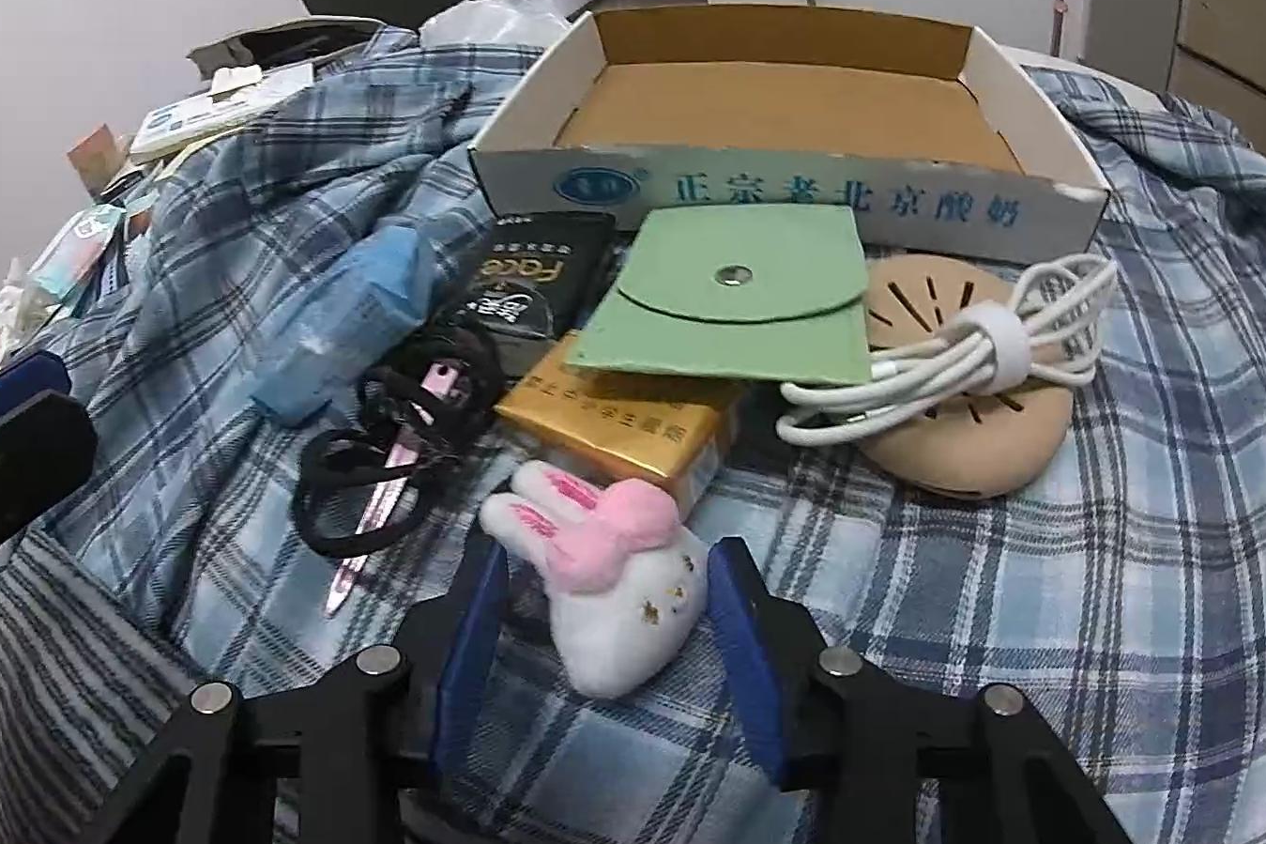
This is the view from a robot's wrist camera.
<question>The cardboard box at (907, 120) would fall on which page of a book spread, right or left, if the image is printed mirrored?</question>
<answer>Left.</answer>
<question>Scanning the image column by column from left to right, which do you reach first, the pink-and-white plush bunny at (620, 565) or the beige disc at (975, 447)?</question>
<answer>The pink-and-white plush bunny.</answer>
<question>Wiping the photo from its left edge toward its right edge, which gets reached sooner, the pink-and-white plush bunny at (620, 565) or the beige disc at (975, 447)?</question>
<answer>The pink-and-white plush bunny.</answer>
